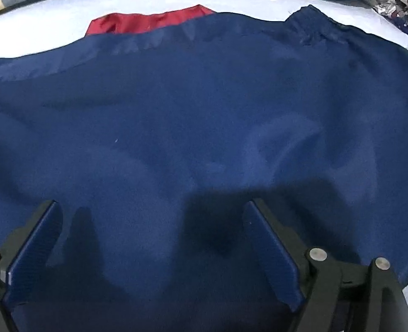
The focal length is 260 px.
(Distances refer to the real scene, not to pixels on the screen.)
A straight line from pixel column 154, row 221 to pixel column 216, row 72 would be 5.3 in long.
A straight line from pixel column 244, row 77 to the large navy blue garment at column 148, row 143 would be 3.9 in long.
A straight line from pixel column 45, row 21 to pixel column 198, row 270 would be 17.5 in long.
